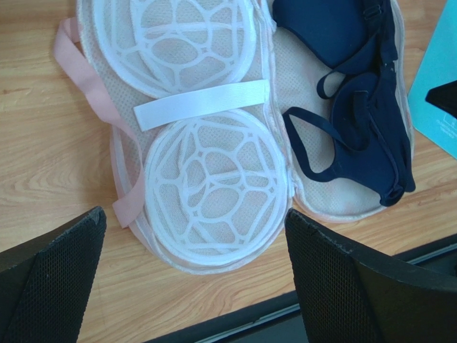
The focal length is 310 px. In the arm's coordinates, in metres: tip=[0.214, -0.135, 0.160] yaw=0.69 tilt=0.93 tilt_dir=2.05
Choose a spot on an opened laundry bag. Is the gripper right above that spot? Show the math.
Opened laundry bag: pixel (202, 171)
Where the gripper would land: (156, 199)
Offset right in the picture ≈ 0.047 m
Offset up in the picture ≈ 0.025 m
Picture right, in the arm's axes = (cos(yaw), sin(yaw)) = (cos(0.69), sin(0.69)) = (0.771, 0.637)
Picture up, in the arm's axes = (-sin(yaw), cos(yaw)) = (-0.637, 0.771)
Move = offset right * picture right + offset up * picture up = 0.047 * (0.771, 0.637) + 0.025 * (-0.637, 0.771) = (0.020, 0.049) m
Goal = tip + move = (0.214, -0.135) + (0.020, 0.049) = (0.234, -0.086) m
Distance to move = sqrt(0.020^2 + 0.049^2) = 0.053 m
Lined up (within 0.02 m)? 0.053 >= 0.02, so no
